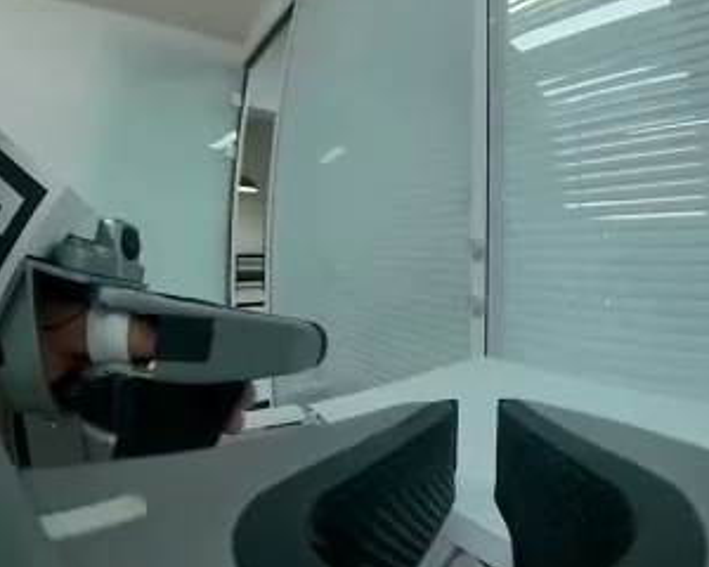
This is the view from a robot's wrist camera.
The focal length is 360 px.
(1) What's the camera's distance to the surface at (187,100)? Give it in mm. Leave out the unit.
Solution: 2336
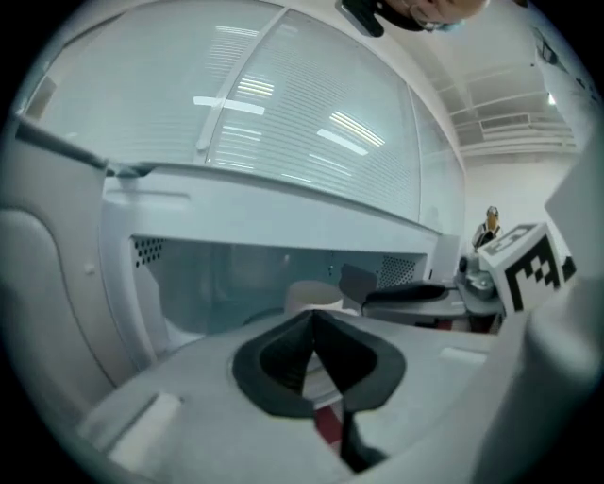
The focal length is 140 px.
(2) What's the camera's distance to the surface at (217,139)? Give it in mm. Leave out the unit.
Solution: 346
